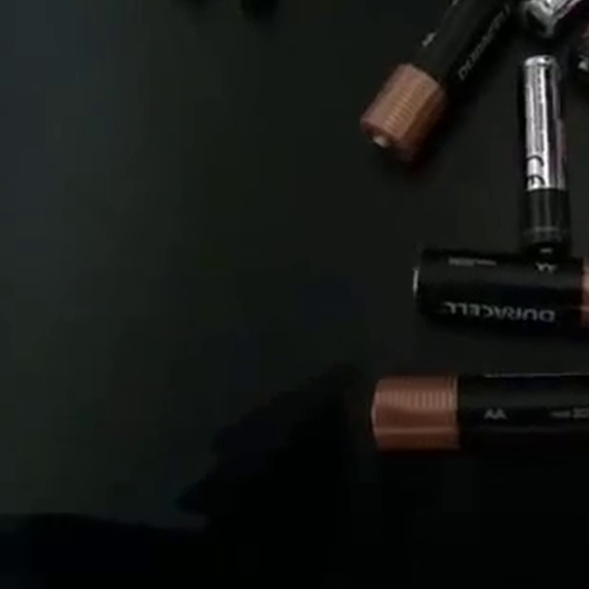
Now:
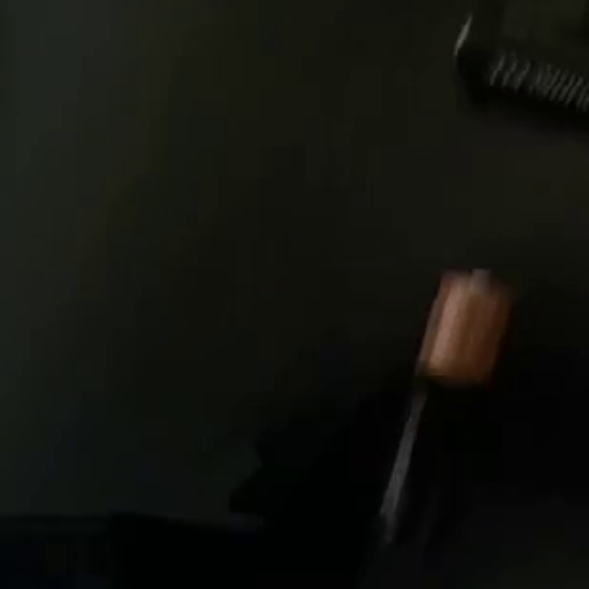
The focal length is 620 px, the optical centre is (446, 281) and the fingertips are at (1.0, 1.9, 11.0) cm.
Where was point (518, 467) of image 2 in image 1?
out of view
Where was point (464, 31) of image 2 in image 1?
[416, 277]
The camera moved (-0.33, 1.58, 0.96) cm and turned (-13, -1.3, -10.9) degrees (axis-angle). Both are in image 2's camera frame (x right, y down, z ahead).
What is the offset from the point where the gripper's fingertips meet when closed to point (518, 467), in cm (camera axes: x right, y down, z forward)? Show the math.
Match in image 1: out of view, so can't triangulate
Depth ≈ 11.9 cm
Right of the camera = (x − centre x) × depth ÷ focal length = (518 − 446) × 11.9 ÷ 620 = 1.4 cm
Down from the camera = (y − centre y) × depth ÷ focal length = (467 − 281) × 11.9 ÷ 620 = 3.6 cm
Offset = (right, down, depth) − fingertips = (1.4, 3.6, 11.9) − (1.0, 1.9, 11.0) = (0.4, 1.7, 0.9) cm
Would closing now pinch that exact spot? no
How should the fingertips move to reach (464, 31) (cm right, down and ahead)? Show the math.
Match in image 1: (416, 277)
Lens distortion: small
With the camera's turn undone = (416, 277) rotated by (13, 1.3, 10.9) degrees = (444, 130)
Parallax in y = 130 − 31 = 99 px
Pixels from centre = 130 − 281 = -151 px
Depth = (focal length × move down − pixels from centre × move ahead) ÷ parallax = (620 × 1.58 − (-151) × 0.96) ÷ 99 = (979.6 − (-144.96)) ÷ 99 = 1124.56 ÷ 99 = 11.4 cm
Right of the camera = (x − centre x) × depth ÷ focal length = (464 − 446) × 11.4 ÷ 620 = 0.3 cm
Down from the camera = (y − centre y) × depth ÷ focal length = (31 − 281) × 11.4 ÷ 620 = -4.6 cm
Offset = (right, down, depth) − fingertips = (0.3, -4.6, 11.4) − (1.0, 1.9, 11.0) = (-0.7, -6.5, 0.4) cm
Would closing now pinch that exact spot? no
